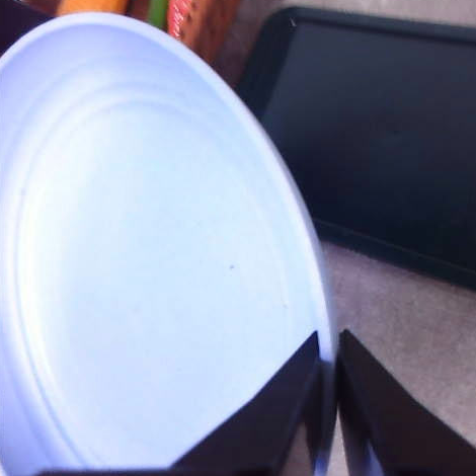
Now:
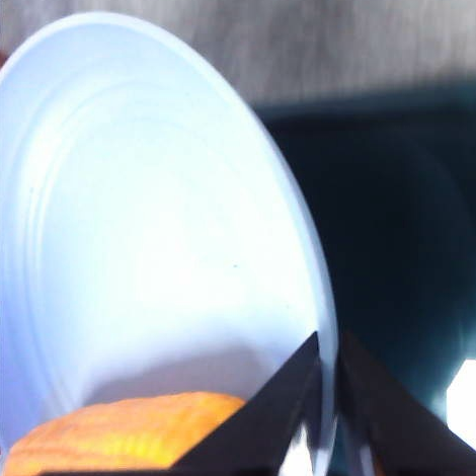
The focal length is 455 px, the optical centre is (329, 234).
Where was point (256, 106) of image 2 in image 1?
[451, 28]
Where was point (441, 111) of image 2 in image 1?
out of view
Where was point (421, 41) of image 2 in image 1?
out of view
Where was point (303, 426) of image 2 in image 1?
on the gripper
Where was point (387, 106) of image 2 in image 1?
out of view
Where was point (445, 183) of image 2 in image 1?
out of view
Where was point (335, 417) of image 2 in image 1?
on the gripper
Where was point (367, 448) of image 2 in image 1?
on the gripper
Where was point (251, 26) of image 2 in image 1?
out of view
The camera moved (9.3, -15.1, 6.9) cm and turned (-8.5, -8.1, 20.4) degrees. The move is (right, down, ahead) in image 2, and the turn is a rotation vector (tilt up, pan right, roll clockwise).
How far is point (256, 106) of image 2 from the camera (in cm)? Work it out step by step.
Match in image 1: (451, 28)
Lens distortion: small
Without the rotation = (451, 28) rotated by (8.5, 8.1, -20.4) degrees = (432, -116)
Shift in y = -116 - 106 = -222 px
Pixels from centre = -116 - 234 = -350 px
Depth = (focal length * move down - pixels from centre * move ahead) / shift = (455 * (-15.1) - (-350) * 6.9) / (-222) = (-6870.5 - (-2415)) / (-222) = -4455.5 / (-222) = 20.1 cm
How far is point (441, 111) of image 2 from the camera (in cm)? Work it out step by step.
Match in image 1: out of view, so can't triangulate
Estimated depth: about 16.2 cm
